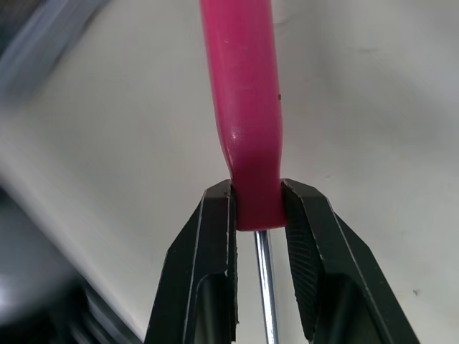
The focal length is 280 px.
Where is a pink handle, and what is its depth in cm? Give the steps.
Location: (238, 25)
Edge pixels: (216, 116), (280, 109)
Size in pixels = √((280 - 216)² + (116 - 109)²) = 64 px
True size ≈ 1.9 cm
Distance = focal length × true size / size in pixels = 280 × 1.9 / 64 = 8.3 cm
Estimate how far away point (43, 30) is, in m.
0.123
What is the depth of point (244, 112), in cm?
8.1
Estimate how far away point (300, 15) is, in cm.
11.6
